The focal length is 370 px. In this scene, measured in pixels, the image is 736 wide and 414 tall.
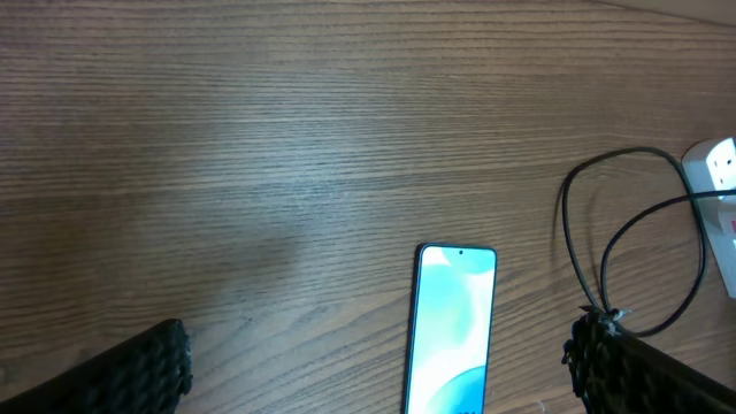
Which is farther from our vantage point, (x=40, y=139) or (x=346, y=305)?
(x=346, y=305)

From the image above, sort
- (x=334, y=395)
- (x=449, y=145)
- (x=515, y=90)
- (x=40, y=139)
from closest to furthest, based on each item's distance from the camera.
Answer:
1. (x=40, y=139)
2. (x=334, y=395)
3. (x=449, y=145)
4. (x=515, y=90)

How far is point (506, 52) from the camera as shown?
0.331 metres

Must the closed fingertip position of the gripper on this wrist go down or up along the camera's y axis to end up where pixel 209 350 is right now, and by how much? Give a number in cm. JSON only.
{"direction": "down", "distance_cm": 6.1}

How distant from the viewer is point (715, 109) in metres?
0.450

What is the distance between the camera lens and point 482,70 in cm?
32.2

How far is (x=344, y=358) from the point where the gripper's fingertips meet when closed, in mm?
203

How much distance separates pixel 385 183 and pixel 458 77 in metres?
0.112

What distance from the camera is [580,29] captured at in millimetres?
364

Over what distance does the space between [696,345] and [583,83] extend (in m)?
0.350

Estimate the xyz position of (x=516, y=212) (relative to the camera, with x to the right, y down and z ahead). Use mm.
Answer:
(134, 4, 339)

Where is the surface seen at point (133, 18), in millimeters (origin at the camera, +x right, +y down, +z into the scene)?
(-144, -116, 227)

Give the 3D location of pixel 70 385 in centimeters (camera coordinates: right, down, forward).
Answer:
(-5.0, 3.0, 6.1)

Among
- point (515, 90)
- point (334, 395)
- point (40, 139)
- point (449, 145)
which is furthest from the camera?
point (515, 90)

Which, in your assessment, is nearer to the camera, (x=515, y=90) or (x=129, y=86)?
(x=129, y=86)

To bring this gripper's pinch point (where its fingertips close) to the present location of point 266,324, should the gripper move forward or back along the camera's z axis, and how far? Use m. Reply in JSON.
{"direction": "forward", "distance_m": 0.164}

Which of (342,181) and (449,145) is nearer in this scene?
(342,181)

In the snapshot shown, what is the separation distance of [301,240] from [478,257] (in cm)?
14.8

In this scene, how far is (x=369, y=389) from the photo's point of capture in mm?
289

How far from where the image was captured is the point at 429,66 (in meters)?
0.303

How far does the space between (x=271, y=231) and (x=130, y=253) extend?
8.6 cm

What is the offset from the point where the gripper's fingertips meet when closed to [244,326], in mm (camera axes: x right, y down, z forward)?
(-84, 47, 159)

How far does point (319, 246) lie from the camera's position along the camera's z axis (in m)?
0.272

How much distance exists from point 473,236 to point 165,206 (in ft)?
0.776

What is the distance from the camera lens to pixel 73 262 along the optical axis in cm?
21.8

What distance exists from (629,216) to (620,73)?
0.152 meters

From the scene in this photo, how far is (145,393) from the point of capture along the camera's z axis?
0.253ft
